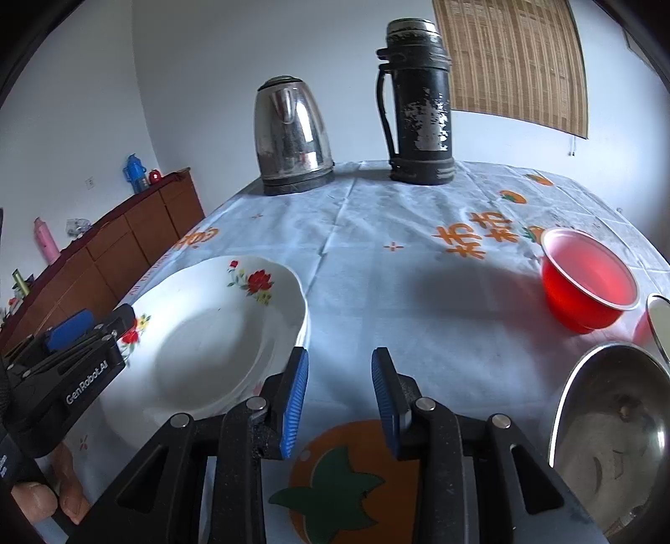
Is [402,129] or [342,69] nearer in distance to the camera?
[402,129]

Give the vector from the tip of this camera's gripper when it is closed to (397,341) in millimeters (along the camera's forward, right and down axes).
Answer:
(51, 42, 2)

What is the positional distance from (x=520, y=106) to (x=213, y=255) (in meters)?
1.969

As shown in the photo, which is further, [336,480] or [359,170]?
[359,170]

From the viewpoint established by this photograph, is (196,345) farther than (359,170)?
No

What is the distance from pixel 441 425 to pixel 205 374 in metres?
0.159

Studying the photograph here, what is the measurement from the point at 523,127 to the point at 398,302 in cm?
188.6

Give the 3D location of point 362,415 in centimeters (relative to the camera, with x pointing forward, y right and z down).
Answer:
(14.0, 1.5, 7.6)

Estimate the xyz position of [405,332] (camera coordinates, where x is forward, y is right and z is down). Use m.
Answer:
(0.184, 0.050, 0.033)

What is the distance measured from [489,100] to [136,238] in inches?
104.43

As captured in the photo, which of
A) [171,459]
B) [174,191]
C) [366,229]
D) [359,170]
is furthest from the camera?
[174,191]

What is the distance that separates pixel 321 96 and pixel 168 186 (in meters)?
1.408

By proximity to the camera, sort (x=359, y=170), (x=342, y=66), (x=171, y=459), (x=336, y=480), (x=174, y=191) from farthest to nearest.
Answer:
1. (x=174, y=191)
2. (x=342, y=66)
3. (x=359, y=170)
4. (x=336, y=480)
5. (x=171, y=459)

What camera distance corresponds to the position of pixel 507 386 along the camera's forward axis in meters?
0.133

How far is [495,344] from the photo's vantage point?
0.526 ft

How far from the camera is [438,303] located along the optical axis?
202mm

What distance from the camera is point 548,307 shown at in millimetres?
173

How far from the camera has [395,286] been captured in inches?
8.87

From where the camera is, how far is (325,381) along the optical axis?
0.531ft

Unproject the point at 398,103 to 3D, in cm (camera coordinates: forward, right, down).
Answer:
(36.4, 10.8, -33.0)

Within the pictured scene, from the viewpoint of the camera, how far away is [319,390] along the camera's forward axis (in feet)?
0.516

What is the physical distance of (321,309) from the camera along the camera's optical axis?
21.6 cm

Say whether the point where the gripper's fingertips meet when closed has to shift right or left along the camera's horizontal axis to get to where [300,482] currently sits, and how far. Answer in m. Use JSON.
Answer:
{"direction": "left", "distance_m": 0.022}

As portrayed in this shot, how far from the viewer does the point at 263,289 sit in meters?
0.195

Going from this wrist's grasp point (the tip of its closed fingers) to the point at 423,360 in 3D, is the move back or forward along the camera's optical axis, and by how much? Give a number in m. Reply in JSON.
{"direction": "forward", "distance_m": 0.034}

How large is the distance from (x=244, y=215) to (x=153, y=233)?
1.783 meters

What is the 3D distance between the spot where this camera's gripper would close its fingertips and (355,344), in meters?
0.055
